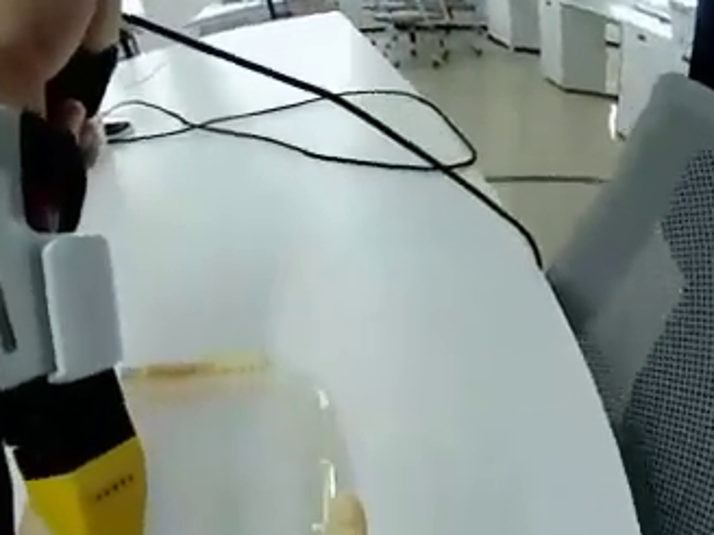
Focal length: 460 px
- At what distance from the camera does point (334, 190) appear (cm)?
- 41.5 centimetres.
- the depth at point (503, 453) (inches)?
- 8.1 inches.
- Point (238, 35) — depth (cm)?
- 136.3 centimetres.
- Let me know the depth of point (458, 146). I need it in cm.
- 47.4 centimetres.
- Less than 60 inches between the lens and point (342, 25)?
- Yep.
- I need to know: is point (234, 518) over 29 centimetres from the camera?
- Nope.
